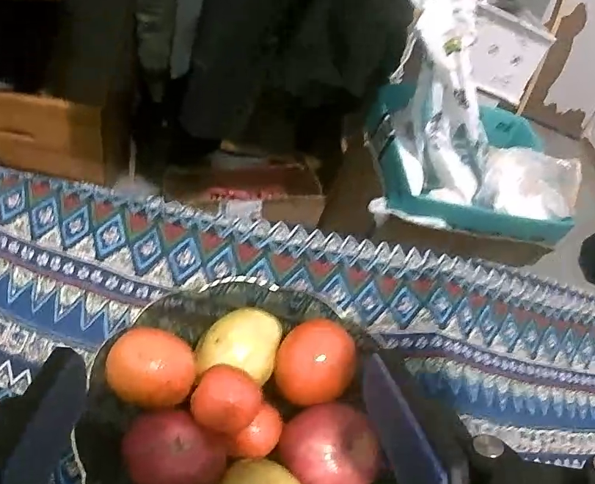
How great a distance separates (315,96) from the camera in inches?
25.95

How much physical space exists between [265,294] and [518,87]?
729 mm

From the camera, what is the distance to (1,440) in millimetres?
67

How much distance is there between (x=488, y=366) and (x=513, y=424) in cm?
6.7

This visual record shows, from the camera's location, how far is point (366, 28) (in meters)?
0.570

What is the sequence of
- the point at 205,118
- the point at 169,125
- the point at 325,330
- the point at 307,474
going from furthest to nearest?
the point at 169,125, the point at 205,118, the point at 325,330, the point at 307,474

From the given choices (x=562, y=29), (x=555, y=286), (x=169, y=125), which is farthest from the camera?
(x=562, y=29)

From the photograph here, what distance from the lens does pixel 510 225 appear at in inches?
24.75

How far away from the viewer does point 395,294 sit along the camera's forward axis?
1.427 ft

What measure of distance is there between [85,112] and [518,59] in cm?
81.5

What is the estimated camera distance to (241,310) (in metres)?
0.337

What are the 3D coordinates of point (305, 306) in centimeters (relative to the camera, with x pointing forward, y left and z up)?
(36.2, -0.7, -5.2)

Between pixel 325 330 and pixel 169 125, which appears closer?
pixel 325 330

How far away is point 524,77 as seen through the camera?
772 millimetres

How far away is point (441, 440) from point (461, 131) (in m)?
0.619

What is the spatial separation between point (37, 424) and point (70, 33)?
0.607 meters

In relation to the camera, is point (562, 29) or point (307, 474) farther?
point (562, 29)

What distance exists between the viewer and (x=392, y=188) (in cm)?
61.2

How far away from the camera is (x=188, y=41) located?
518mm

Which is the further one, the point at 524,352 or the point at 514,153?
the point at 514,153

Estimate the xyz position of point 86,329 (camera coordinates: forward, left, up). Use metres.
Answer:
(0.344, 0.175, -0.075)

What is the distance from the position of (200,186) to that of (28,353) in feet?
1.784

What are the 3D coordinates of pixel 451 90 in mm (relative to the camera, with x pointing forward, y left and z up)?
(574, -219, 204)
